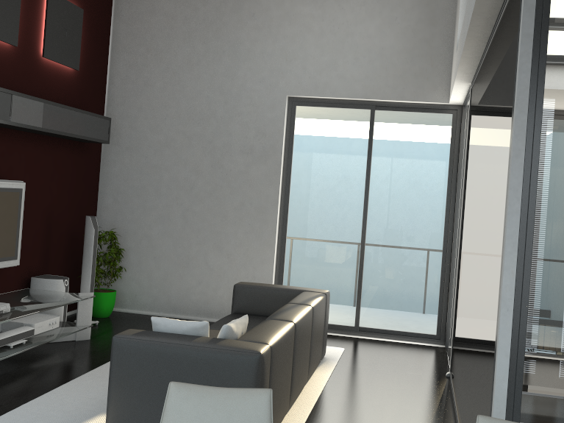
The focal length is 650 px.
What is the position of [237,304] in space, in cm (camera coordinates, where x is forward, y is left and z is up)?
(631, 43, -89)

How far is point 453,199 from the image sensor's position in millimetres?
7244

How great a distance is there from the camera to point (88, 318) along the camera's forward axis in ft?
21.2

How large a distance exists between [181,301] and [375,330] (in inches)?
90.7

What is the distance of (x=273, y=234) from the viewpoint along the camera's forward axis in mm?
7585

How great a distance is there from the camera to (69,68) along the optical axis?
718 centimetres

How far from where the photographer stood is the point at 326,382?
5.52m

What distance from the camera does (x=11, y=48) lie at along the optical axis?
20.3 ft

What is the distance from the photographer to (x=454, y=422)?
4709 mm

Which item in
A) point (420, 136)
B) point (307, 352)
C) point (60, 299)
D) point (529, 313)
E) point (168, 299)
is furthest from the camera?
point (168, 299)

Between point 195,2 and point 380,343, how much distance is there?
4.51 m

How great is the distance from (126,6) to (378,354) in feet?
16.5

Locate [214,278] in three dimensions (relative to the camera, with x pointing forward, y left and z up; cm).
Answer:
(774, 79, -79)

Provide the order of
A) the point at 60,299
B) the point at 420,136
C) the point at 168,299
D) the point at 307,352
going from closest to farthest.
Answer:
the point at 307,352, the point at 60,299, the point at 420,136, the point at 168,299

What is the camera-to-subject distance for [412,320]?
738 centimetres

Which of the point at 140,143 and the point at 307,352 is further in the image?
the point at 140,143

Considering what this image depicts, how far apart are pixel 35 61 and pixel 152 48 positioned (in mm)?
1652

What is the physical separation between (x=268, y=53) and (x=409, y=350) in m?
3.71

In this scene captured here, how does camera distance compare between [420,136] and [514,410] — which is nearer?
[514,410]

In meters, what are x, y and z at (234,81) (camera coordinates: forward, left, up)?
(7.67, 0.56, 1.53)

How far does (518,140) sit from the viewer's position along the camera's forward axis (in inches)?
106

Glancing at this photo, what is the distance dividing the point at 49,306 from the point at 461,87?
4.25 metres

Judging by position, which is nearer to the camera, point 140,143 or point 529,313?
point 529,313
